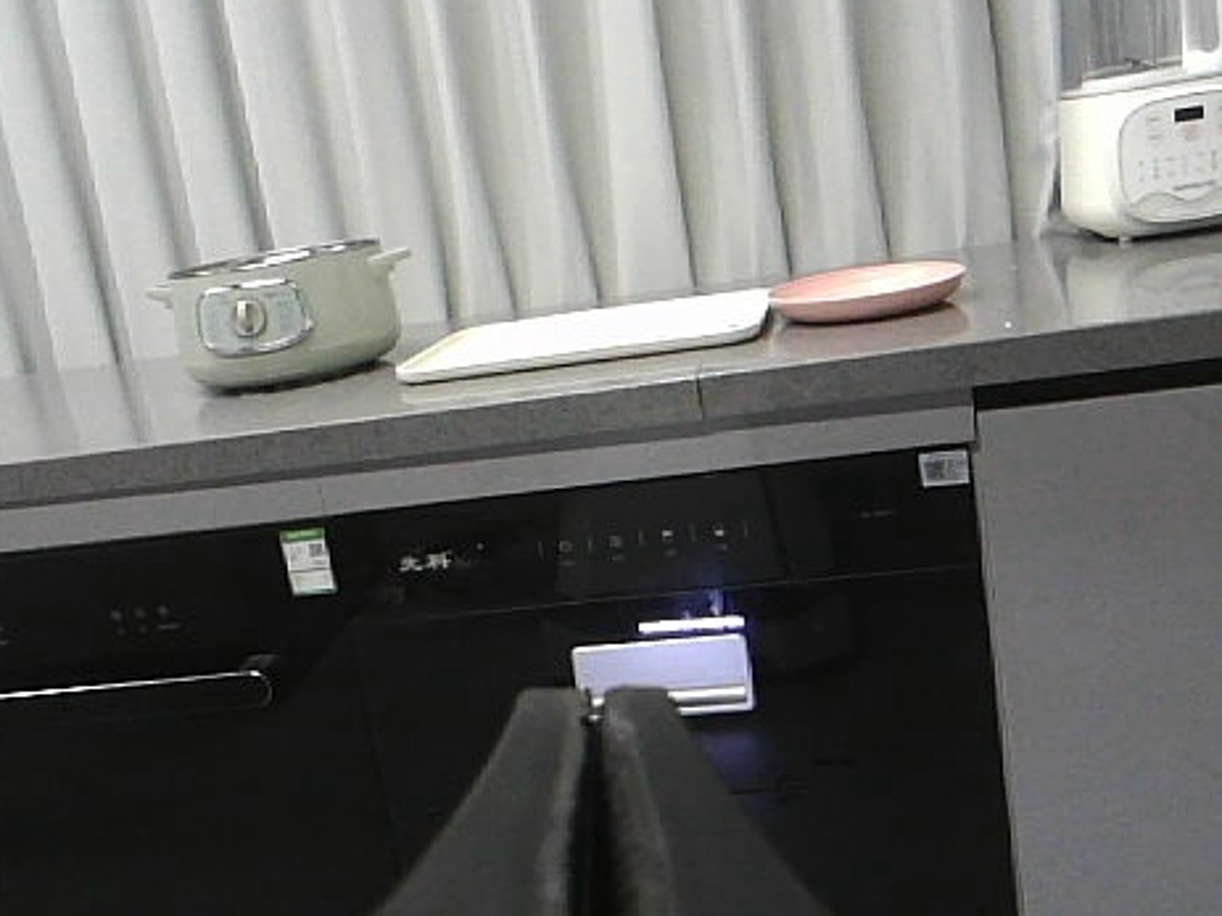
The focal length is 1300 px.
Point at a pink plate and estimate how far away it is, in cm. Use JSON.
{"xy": [903, 286], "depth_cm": 132.8}
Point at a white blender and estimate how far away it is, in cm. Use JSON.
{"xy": [1162, 96], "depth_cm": 139.2}
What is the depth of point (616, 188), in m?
1.71
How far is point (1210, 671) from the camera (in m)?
1.12
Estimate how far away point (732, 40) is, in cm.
163.4
